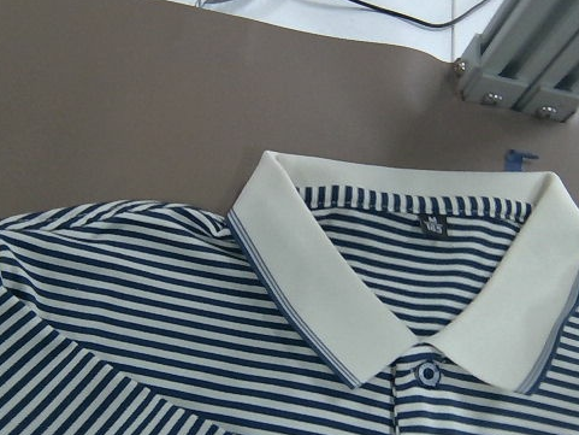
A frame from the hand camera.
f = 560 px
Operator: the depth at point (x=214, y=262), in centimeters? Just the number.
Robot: 25.9
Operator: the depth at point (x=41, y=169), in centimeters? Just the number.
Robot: 26.9
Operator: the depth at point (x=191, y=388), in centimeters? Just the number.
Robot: 23.3
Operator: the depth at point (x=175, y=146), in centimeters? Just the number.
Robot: 28.9
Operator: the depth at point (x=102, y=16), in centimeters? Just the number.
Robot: 31.9
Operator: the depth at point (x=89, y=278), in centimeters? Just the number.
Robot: 24.5
